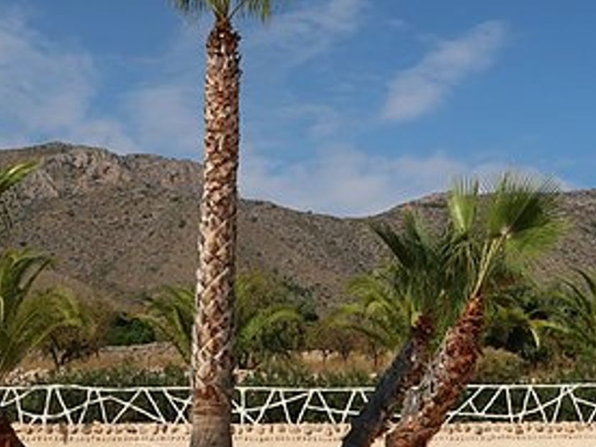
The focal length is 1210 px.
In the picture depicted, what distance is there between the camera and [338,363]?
46412 millimetres

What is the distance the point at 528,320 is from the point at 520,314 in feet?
1.18

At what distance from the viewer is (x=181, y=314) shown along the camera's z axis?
100ft

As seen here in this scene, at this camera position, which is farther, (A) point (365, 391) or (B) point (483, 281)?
(A) point (365, 391)

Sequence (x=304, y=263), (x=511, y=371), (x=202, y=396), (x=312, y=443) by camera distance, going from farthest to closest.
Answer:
1. (x=304, y=263)
2. (x=511, y=371)
3. (x=312, y=443)
4. (x=202, y=396)

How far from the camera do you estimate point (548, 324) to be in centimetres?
3031

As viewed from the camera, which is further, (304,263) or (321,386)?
(304,263)

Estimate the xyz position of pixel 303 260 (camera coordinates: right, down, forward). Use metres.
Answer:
(0.31, 2.40, 77.98)

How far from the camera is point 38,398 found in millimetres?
25462

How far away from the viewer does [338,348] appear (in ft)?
175

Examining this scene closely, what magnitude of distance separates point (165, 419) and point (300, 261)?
5238 cm

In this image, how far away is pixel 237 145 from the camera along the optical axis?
14.1 meters

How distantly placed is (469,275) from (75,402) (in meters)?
13.5

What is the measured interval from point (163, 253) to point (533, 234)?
200 feet

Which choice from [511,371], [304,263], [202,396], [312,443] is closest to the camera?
[202,396]

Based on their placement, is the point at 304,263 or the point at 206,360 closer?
the point at 206,360

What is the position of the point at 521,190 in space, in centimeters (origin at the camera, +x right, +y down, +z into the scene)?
(252, -38, 1396)

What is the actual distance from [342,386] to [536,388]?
4333 millimetres

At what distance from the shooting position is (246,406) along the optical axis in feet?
85.6

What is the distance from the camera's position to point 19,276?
1069 inches

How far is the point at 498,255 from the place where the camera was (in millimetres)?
13963

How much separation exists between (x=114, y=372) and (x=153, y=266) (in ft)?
147

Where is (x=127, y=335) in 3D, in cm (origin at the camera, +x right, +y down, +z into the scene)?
(-760, 496, 5340)
